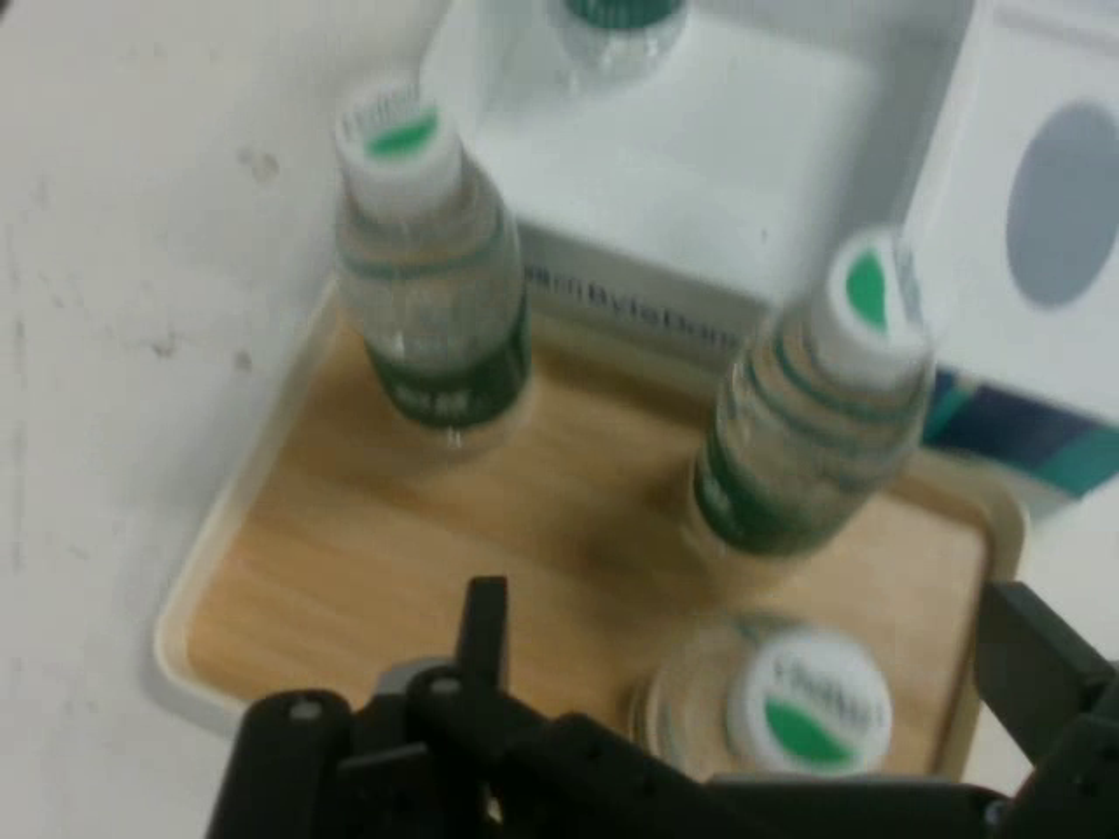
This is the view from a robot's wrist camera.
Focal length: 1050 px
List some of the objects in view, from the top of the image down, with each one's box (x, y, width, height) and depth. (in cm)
1. white cardboard box: [423, 0, 696, 421], 47.7 cm
2. clear plastic water bottle: [334, 73, 196, 376], 30.5 cm
3. clear plastic water bottle: [687, 229, 247, 339], 28.5 cm
4. wooden tray: [156, 302, 869, 472], 43.0 cm

